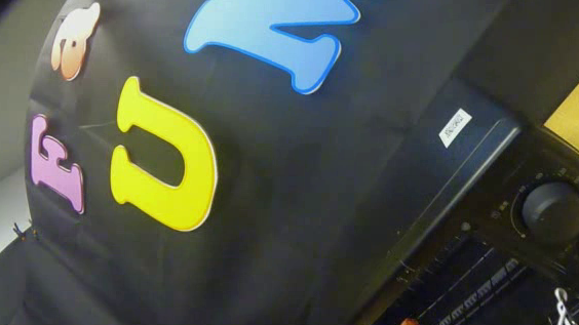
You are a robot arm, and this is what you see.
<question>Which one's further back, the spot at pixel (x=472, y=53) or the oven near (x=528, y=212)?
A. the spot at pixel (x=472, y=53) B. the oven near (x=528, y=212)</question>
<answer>A</answer>
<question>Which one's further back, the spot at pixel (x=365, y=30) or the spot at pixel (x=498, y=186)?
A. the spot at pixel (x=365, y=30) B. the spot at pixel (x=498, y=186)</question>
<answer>A</answer>
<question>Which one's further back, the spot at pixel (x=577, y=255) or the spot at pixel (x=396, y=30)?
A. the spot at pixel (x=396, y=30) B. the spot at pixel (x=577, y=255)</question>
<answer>A</answer>
